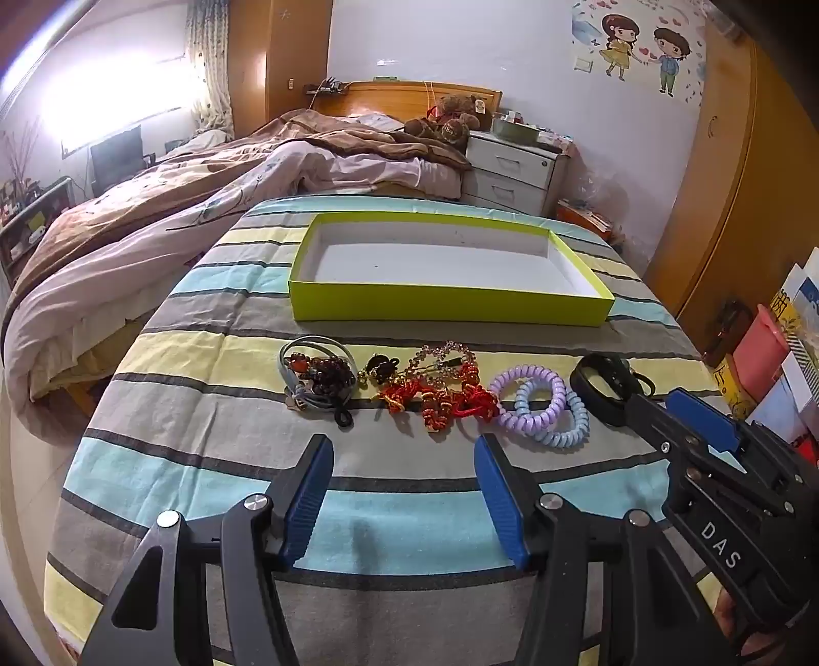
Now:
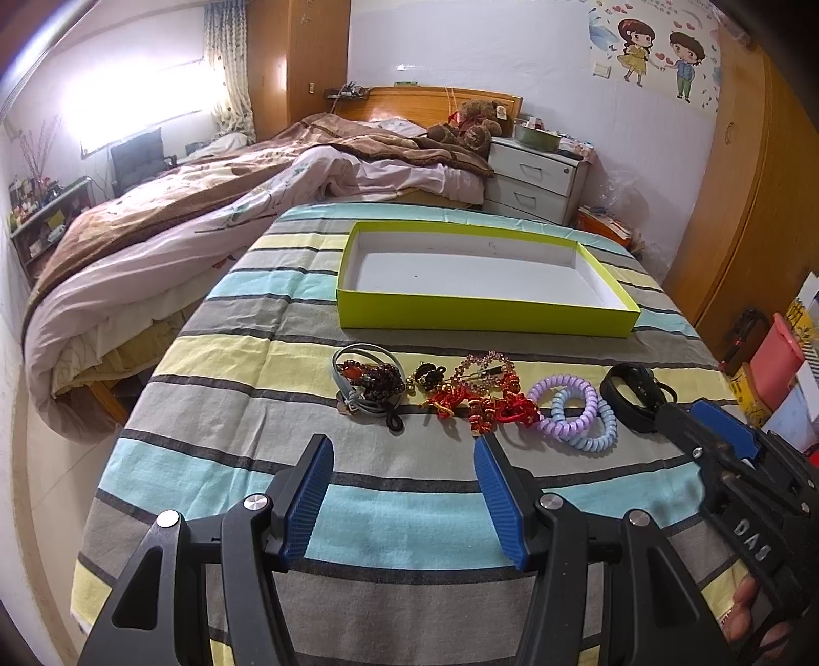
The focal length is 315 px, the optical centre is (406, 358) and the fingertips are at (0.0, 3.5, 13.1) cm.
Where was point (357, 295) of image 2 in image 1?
[311, 286]
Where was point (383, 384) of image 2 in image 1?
[330, 377]
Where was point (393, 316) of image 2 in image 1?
[350, 307]
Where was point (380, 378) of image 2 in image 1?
[327, 371]
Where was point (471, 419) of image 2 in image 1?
[425, 413]
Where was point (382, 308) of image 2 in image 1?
[339, 299]
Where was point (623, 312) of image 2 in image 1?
[596, 300]
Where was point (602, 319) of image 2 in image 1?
[574, 307]
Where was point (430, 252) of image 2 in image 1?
[394, 242]
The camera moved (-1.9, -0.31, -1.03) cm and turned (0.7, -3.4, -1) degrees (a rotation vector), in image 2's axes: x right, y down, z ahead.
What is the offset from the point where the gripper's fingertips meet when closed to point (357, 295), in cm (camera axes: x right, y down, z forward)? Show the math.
Match in image 1: (311, 286)
Lens distortion: too large to triangulate
Depth ≈ 22.2 cm
Right of the camera ≈ -3.6 cm
Down from the camera ≈ -4.5 cm
Offset = (right, down, depth) − fingertips = (-3.6, -4.5, 22.2) − (0.0, 3.5, 13.1) = (-3.6, -8.0, 9.1) cm
If I closed now, would that point be between the fingertips? no
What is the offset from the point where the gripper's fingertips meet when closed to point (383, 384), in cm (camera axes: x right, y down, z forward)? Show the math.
Match in image 1: (330, 377)
Lens distortion: small
Corrected for the turn = (330, 377) rotated by (-0.7, 3.4, 1) degrees = (349, 379)
Disparity in x = 349 − 383 = -34 px
Pixels from centre = 349 − 406 = -57 px
Depth = (focal length × move right − pixels from centre × move ahead) / disparity = (315 × (-1.9) − (-57) × (-1.03)) / (-34) = (-598.5 − 58.71) / (-34) = -657.21 / (-34) = 19.3 cm
Right of the camera = (x − centre x) × depth / focal length = (383 − 406) × 19.3 / 315 = -1.4 cm
Down from the camera = (y − centre y) × depth / focal length = (384 − 358) × 19.3 / 315 = 1.6 cm
Offset = (right, down, depth) − fingertips = (-1.4, 1.6, 19.3) − (0.0, 3.5, 13.1) = (-1.4, -1.9, 6.2) cm
If I closed now, would that point be between the fingertips? no
